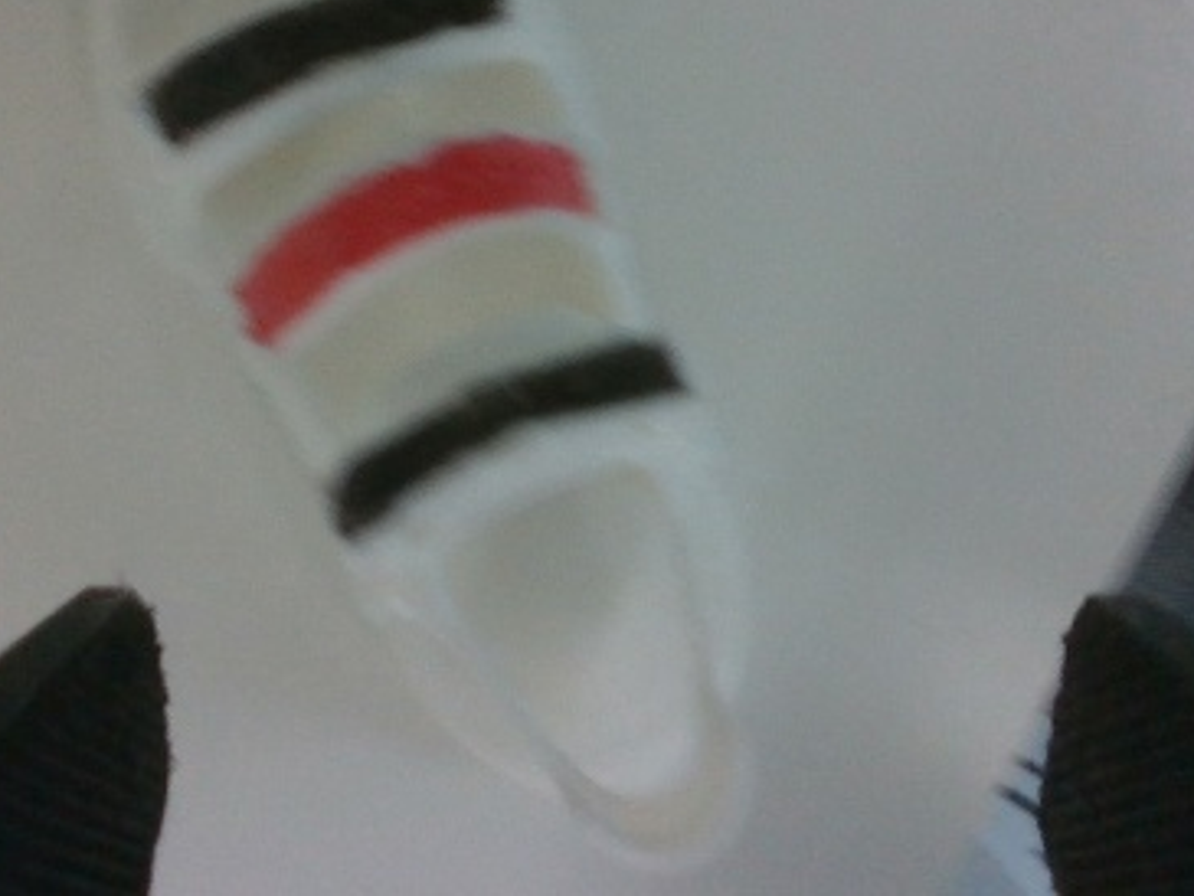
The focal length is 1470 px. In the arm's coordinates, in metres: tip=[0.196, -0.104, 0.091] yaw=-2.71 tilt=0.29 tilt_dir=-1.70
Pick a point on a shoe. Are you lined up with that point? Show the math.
Shoe: pixel (426, 341)
Going straight down, the gripper lands at: (508, 544)
Gap right in the image ≈ -0.009 m
Gap up in the image ≈ 0.023 m
Image right, in the arm's axes = (cos(yaw), sin(yaw)) = (cos(-2.71), sin(-2.71)) = (-0.908, -0.418)
Image up, in the arm's axes = (-sin(yaw), cos(yaw)) = (0.418, -0.908)
Move = gap right * image right + gap up * image up = -0.009 * (-0.908, -0.418) + 0.023 * (0.418, -0.908) = (0.018, -0.017) m
New position = tip + move = (0.196, -0.104) + (0.018, -0.017) = (0.214, -0.121) m
Length of the move = sqrt(0.018^2 + (-0.017)^2) = 0.025 m
Lined up (within 0.02 m)? 0.025 >= 0.02, so no
